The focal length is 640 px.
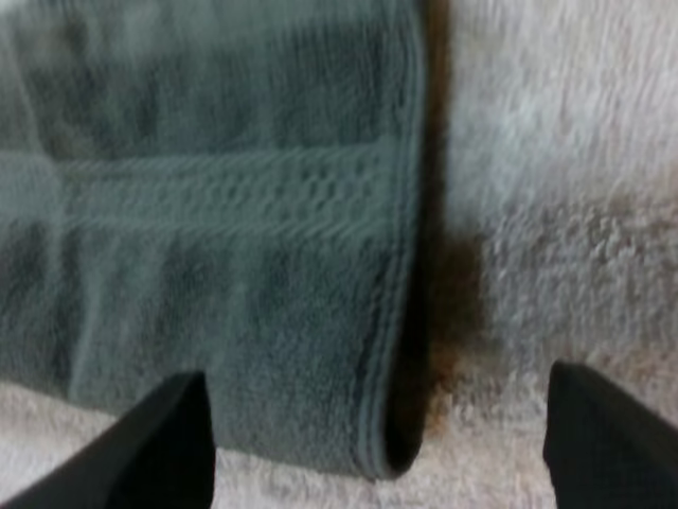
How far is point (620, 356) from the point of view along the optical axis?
14.7 cm

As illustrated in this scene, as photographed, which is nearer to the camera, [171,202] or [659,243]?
[659,243]

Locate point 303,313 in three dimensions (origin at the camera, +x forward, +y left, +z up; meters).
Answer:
(0.146, 0.010, -0.011)

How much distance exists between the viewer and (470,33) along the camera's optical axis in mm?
158

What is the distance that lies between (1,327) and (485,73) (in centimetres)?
16.2

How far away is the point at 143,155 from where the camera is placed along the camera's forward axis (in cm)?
18.8

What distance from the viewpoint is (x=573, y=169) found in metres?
0.147

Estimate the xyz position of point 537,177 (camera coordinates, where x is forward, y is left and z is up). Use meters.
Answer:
(0.152, -0.045, 0.020)

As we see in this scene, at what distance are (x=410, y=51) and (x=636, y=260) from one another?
74mm

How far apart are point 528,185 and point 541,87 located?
22 millimetres

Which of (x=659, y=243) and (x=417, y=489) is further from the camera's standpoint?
(x=417, y=489)

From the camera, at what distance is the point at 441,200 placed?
166 mm

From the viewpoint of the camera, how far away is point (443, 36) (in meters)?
0.161

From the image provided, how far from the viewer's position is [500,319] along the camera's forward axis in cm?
16.1

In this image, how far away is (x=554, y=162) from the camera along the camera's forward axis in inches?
5.89

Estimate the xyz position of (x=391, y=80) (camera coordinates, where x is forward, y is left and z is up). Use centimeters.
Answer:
(16.7, -1.2, 4.8)

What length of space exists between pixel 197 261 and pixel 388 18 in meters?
0.079

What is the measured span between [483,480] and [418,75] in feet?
0.347

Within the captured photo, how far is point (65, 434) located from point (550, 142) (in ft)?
0.762

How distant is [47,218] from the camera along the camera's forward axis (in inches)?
8.10
